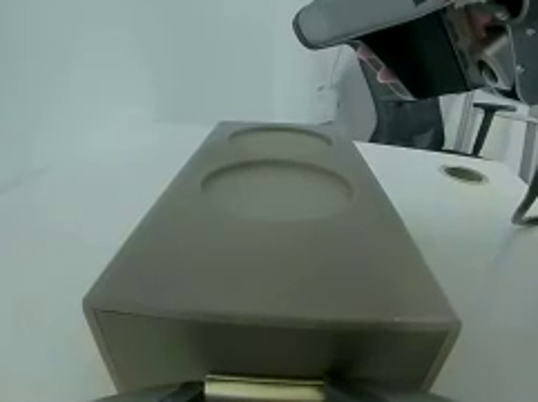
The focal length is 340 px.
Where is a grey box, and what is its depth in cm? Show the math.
Location: (273, 257)
Endpoints: (114, 257), (420, 254)
Span in the image = √((420 − 114)² + (257 − 254)²) = 306 px
True span ≈ 12.8 cm
Distance from the camera = focal length × true span ÷ span in the image = 340 × 12.8 ÷ 306 = 14.2 cm
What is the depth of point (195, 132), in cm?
56.3
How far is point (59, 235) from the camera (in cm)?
26.7
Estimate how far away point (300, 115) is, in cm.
174.4
